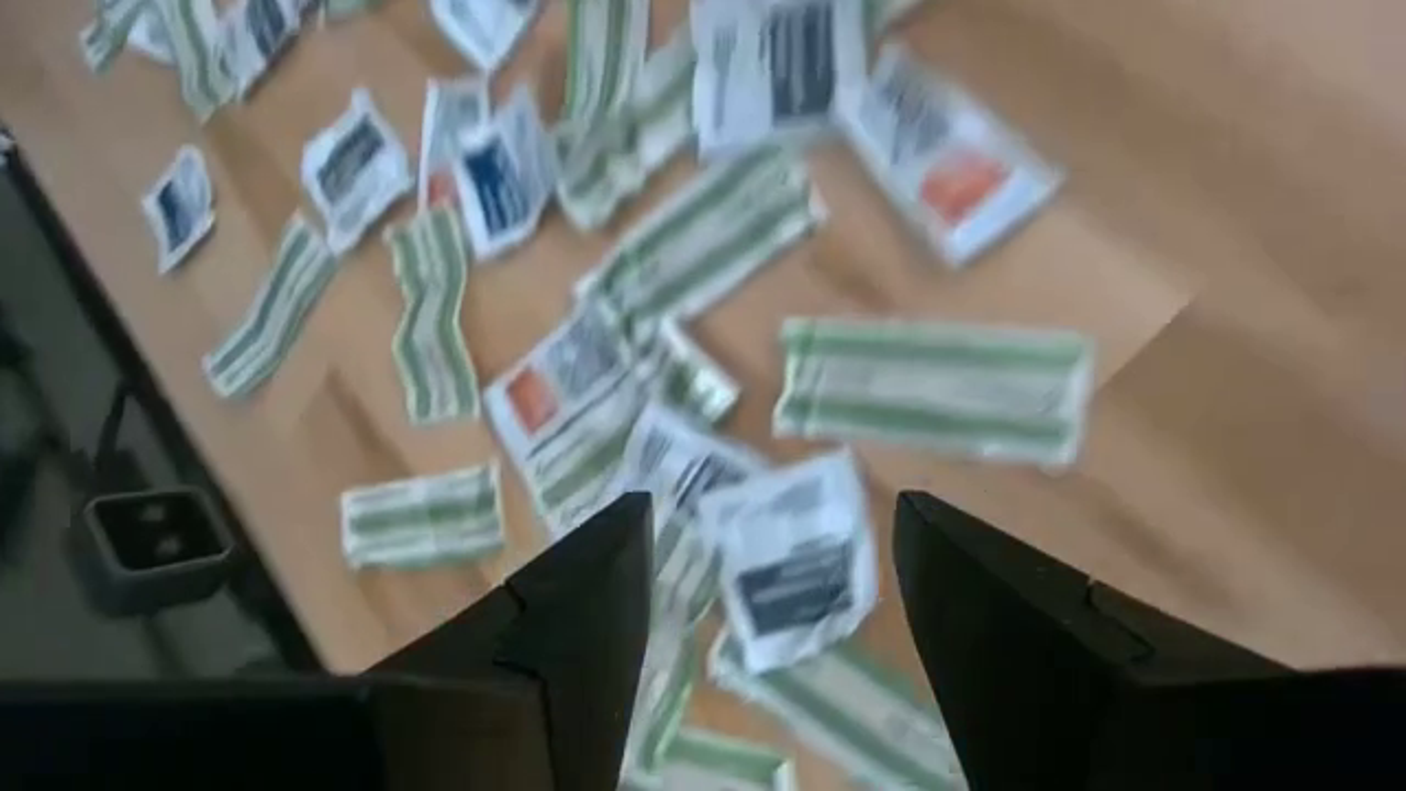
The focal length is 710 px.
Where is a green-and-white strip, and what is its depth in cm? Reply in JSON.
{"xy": [930, 390], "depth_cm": 19.9}
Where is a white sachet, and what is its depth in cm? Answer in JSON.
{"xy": [785, 556], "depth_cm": 21.3}
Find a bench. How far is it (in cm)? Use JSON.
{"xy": [1231, 460], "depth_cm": 16.9}
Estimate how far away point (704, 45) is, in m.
0.23
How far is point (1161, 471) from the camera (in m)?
0.18
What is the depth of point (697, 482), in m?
0.23
